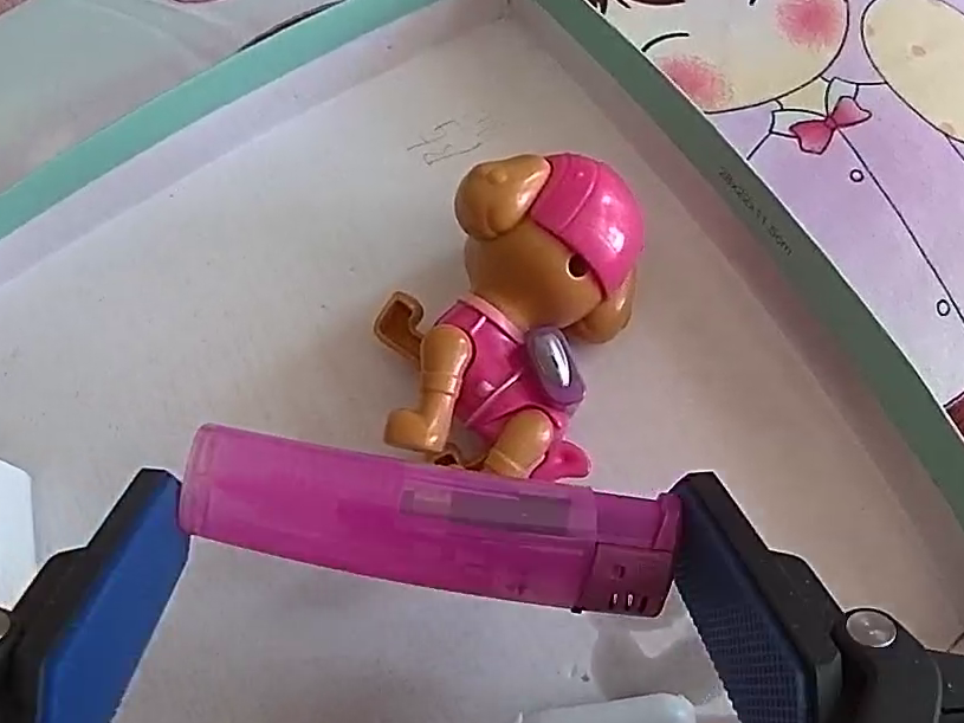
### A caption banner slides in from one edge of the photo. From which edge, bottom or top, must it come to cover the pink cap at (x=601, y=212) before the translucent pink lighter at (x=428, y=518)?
top

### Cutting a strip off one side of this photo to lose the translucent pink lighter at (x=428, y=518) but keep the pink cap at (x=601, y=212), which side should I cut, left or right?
left

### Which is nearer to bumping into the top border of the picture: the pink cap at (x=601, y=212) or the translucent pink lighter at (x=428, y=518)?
the pink cap

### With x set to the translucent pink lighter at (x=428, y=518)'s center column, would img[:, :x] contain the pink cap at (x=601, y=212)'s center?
no

